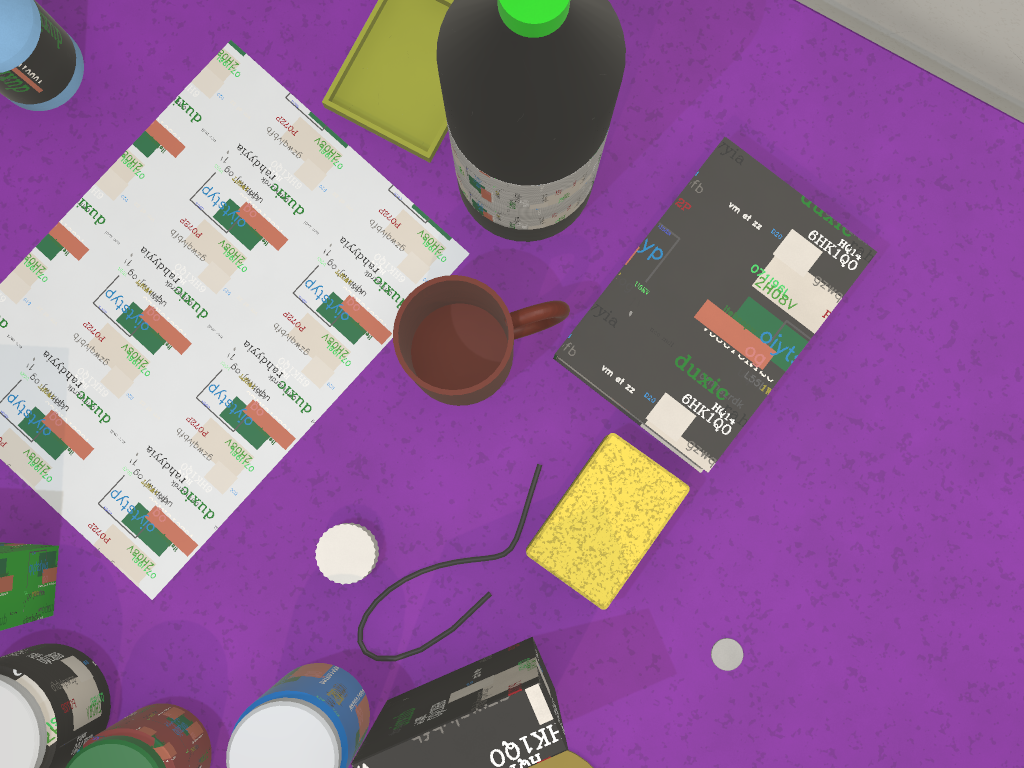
Point <291, 710> or the tray at pixel <395, 76>: which one is farther away from the camera? Answer in a sentence. Comparing the tray at pixel <395, 76> and point <291, 710>, the more distant object is the tray at pixel <395, 76>.
What is the depth value of the cap at pixel <347, 553>? [meters] Answer in a sentence. The z-distance from the camera to the cap at pixel <347, 553> is 0.782 m.
what depth is the coin at pixel <727, 654> at
[meters] Answer in a sentence. The estimated depth of the coin at pixel <727, 654> from the camera is 0.796 m.
